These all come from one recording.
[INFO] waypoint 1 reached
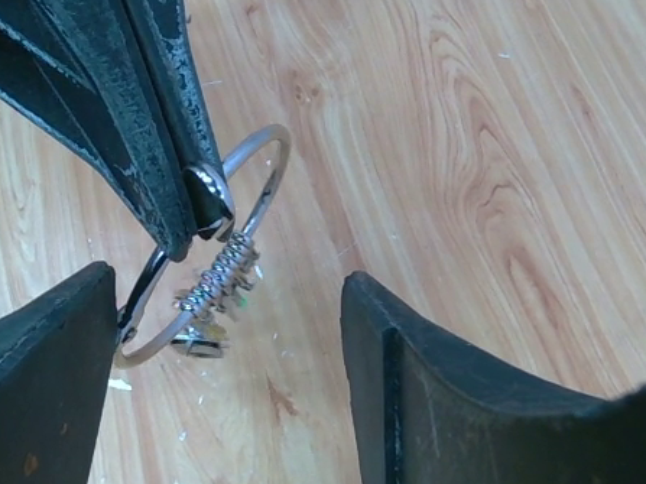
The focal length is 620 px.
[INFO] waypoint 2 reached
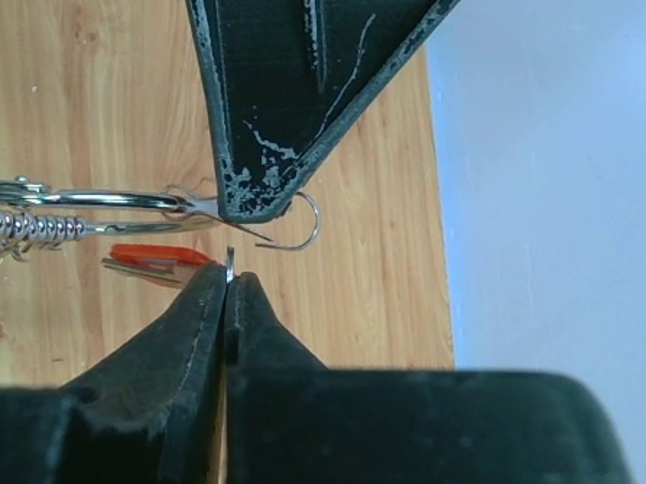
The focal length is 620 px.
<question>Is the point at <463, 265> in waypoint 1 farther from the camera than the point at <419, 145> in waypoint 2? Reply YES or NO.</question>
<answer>NO</answer>
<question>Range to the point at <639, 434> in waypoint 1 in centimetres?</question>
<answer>4.2 centimetres</answer>
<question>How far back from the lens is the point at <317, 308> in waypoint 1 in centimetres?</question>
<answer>36.3 centimetres</answer>
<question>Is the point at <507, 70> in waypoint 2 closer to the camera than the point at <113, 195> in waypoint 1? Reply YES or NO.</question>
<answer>NO</answer>
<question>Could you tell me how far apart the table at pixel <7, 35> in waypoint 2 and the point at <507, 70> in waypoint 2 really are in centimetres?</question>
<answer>50.4 centimetres</answer>
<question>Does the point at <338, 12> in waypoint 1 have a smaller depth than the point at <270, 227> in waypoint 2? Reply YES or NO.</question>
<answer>YES</answer>
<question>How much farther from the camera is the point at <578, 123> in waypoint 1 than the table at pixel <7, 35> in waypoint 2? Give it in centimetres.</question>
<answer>6.3 centimetres</answer>
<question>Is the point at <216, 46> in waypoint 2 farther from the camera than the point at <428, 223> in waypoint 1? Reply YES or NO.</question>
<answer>NO</answer>
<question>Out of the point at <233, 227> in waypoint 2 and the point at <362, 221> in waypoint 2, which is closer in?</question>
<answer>The point at <233, 227> in waypoint 2</answer>
